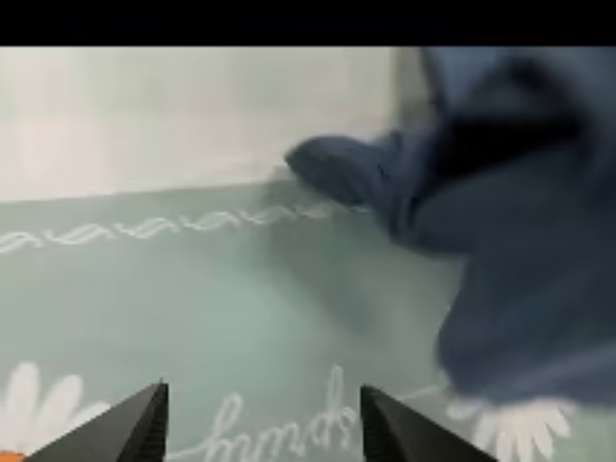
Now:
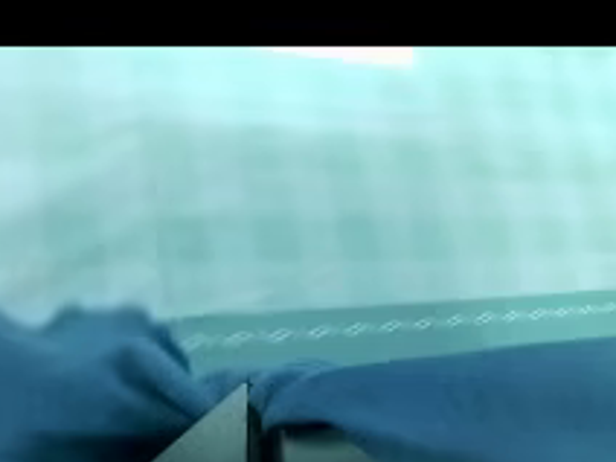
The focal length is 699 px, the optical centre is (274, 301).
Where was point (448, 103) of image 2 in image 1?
out of view
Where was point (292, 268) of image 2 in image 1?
[275, 119]
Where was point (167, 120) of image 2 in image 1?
out of view
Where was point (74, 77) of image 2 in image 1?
out of view
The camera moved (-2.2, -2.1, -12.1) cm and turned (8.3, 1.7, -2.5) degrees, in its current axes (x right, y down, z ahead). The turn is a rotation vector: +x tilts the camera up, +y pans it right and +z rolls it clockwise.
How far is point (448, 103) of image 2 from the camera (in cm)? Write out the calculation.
Match in image 1: out of view, so can't triangulate
Depth: about 66.0 cm
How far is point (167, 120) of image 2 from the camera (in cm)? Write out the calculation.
Match in image 1: out of view, so can't triangulate
Depth: about 51.5 cm
